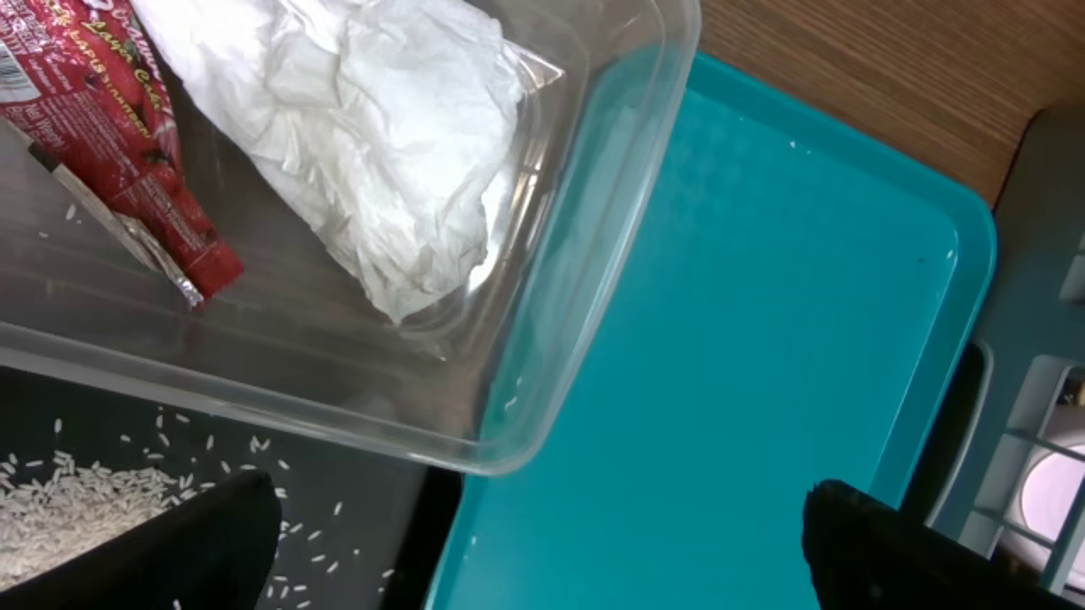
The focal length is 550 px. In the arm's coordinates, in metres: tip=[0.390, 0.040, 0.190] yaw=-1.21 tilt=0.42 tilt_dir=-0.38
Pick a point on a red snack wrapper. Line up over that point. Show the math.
Red snack wrapper: at (85, 99)
Spot straight below the gripper: (433, 317)
Offset right in the image: about -0.122 m
Offset up in the image: about 0.090 m
Image right, in the arm's axes = (cos(yaw), sin(yaw)) = (cos(-1.21), sin(-1.21)) = (0.353, -0.936)
Image up, in the arm's axes = (-sin(yaw), cos(yaw)) = (0.936, 0.353)
Move = offset right * image right + offset up * image up = -0.122 * (0.353, -0.936) + 0.090 * (0.936, 0.353) = (0.041, 0.146) m
New position = tip + move = (0.390, 0.040) + (0.041, 0.146) = (0.431, 0.186) m
Distance to move = sqrt(0.041^2 + 0.146^2) = 0.152 m
Already lined up (within 0.02 m)? 0.152 >= 0.02, so no
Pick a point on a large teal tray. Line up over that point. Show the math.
Large teal tray: at (758, 388)
Spot straight below the gripper: (433, 317)
Offset right in the image: about 0.199 m
Offset up in the image: about -0.055 m
Image right, in the arm's axes = (cos(yaw), sin(yaw)) = (cos(-1.21), sin(-1.21)) = (0.353, -0.936)
Image up, in the arm's axes = (-sin(yaw), cos(yaw)) = (0.936, 0.353)
Move = offset right * image right + offset up * image up = 0.199 * (0.353, -0.936) + (-0.055) * (0.936, 0.353) = (0.019, -0.206) m
New position = tip + move = (0.390, 0.040) + (0.019, -0.206) = (0.409, -0.166) m
Distance to move = sqrt(0.019^2 + (-0.206)^2) = 0.207 m
Already lined up (within 0.02 m)? 0.207 >= 0.02, so no
